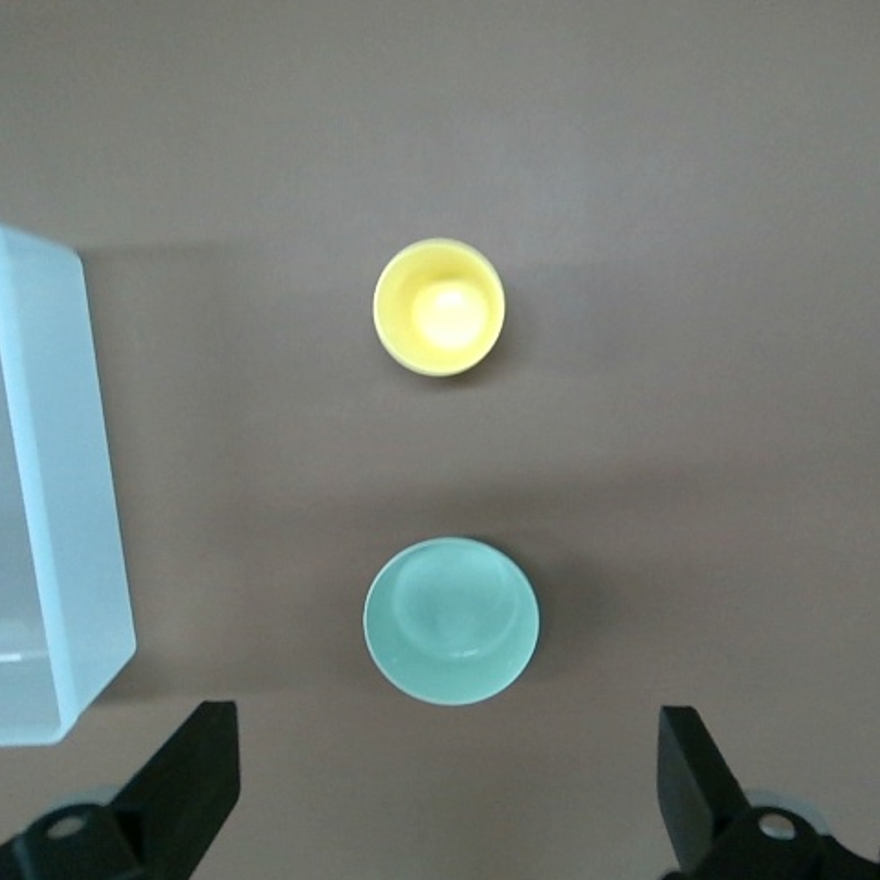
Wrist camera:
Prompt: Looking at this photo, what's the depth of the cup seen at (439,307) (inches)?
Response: about 19.2 in

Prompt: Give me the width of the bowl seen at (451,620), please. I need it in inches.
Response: about 4.9 in

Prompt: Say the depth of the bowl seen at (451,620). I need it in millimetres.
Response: about 533 mm

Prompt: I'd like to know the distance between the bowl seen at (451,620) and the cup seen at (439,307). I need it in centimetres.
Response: about 23.1 cm

